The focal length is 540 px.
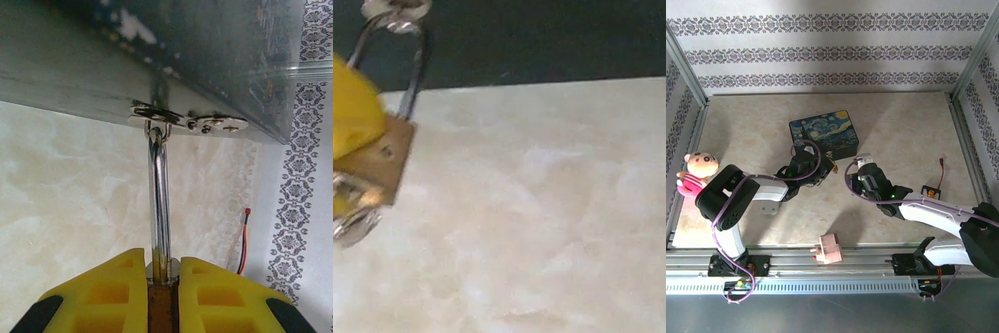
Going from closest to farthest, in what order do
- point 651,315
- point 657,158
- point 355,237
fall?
point 355,237
point 651,315
point 657,158

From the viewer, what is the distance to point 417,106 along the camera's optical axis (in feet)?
0.786

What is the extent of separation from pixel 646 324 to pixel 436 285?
0.075m

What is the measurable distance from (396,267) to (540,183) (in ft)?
0.211

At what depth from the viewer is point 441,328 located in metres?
0.194

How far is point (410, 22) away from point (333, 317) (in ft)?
0.372

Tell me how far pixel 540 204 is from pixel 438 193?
1.64 inches

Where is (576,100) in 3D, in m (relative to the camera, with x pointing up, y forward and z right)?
(0.027, 0.226, 0.031)

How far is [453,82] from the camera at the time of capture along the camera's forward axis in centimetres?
23.3

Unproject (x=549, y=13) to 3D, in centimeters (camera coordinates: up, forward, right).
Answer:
(5.4, 19.2, 1.7)

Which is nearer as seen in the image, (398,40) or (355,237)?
(355,237)

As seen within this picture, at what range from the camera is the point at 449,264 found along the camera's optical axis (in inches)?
8.03

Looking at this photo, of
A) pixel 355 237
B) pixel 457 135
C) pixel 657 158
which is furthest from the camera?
pixel 457 135

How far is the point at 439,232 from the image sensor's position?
0.691 feet

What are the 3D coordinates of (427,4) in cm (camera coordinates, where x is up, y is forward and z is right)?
(5.6, 18.8, -2.5)

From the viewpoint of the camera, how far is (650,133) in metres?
0.213

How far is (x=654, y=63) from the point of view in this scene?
0.215 meters

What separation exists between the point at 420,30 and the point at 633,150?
92mm

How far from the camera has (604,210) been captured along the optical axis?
0.203 meters

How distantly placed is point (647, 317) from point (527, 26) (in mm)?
110

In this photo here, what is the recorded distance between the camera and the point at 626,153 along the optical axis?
21.1 cm

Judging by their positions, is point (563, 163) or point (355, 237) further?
point (563, 163)

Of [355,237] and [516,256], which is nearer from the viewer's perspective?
[355,237]
